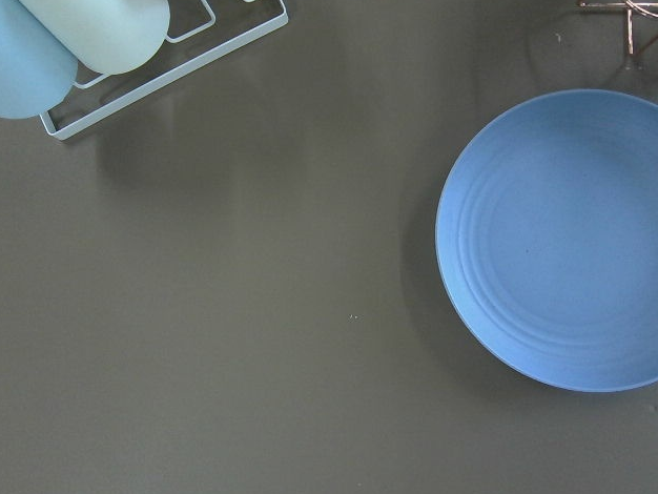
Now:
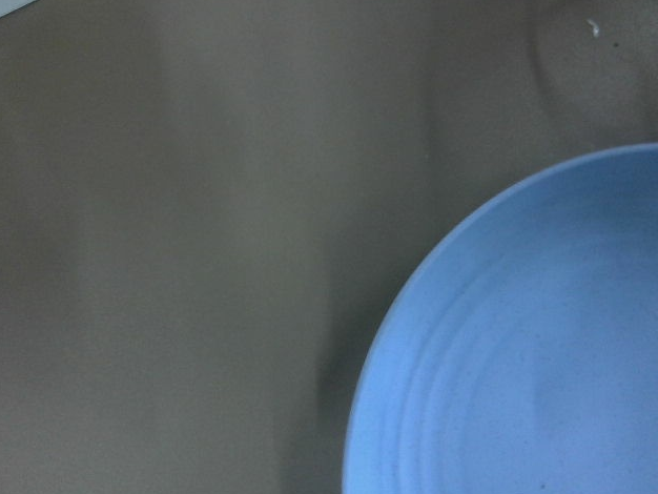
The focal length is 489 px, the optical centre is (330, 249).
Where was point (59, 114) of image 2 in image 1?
[298, 82]
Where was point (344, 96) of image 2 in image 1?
[433, 72]
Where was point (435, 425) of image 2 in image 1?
[476, 223]
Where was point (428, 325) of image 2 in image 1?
[473, 175]
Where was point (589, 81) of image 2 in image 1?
[555, 63]
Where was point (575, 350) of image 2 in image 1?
[544, 190]
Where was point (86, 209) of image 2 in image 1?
[311, 126]
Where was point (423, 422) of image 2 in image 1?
[470, 221]
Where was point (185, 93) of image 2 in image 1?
[357, 71]
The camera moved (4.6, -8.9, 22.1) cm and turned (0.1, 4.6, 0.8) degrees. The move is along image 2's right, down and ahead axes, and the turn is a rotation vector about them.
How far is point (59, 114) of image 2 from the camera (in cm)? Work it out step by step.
Match in image 1: (298, 82)
Lens distortion: small
With the camera's turn undone = (298, 82) rotated by (-0.1, -4.6, -0.8) degrees = (256, 82)
Parallax in x = 256 - 59 = 197 px
Pixels from centre = 256 - 330 = -74 px
Depth = (focal length × move right - pixels from centre × move ahead) / parallax = (489 × 4.6 - (-74) × 22.1) / 197 = (2249.4 - (-1635.4)) / 197 = 3884.8 / 197 = 19.7 cm
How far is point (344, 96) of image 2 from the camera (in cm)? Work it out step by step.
Match in image 1: (433, 72)
Lens distortion: small
With the camera's turn undone = (433, 72) rotated by (-0.1, -4.6, -0.8) degrees = (390, 74)
Parallax in x = 390 - 344 = 46 px
Pixels from centre = 390 - 330 = 60 px
Depth = (focal length × move right - pixels from centre × move ahead) / parallax = (489 × 4.6 - 60 × 22.1) / 46 = (2249.4 - 1326) / 46 = 923.4 / 46 = 20.1 cm
